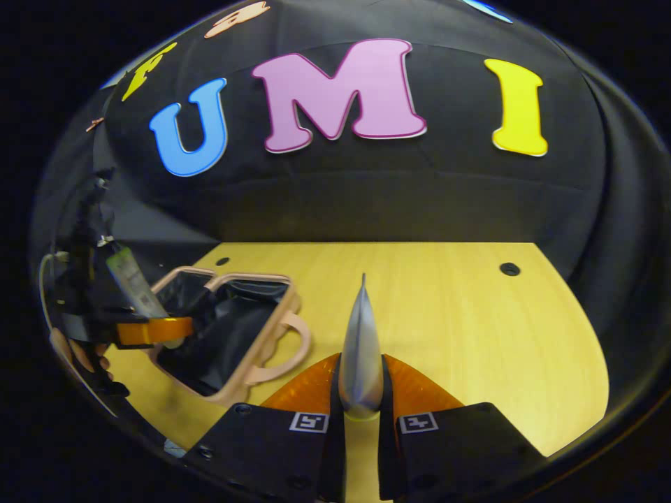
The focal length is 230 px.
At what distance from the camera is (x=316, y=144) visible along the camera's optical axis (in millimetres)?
454

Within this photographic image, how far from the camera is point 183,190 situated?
23.59 inches

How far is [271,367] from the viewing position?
32.0cm

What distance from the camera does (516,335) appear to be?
0.874 ft

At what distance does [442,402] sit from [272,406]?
7.2cm

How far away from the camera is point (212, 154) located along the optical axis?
1.632 feet

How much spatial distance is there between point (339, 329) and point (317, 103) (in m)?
0.524

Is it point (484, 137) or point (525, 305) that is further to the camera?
point (484, 137)

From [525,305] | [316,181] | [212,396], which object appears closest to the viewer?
[212,396]

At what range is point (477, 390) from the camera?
0.209 m

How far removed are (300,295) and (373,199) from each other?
1.013ft

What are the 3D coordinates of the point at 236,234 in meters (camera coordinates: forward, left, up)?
(0.720, 0.341, 0.068)

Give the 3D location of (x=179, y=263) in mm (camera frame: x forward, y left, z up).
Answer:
(757, 642, -50)

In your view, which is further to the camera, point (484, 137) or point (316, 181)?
point (316, 181)

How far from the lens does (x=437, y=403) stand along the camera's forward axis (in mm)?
66

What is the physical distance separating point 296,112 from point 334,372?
0.528 meters

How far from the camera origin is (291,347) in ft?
1.160
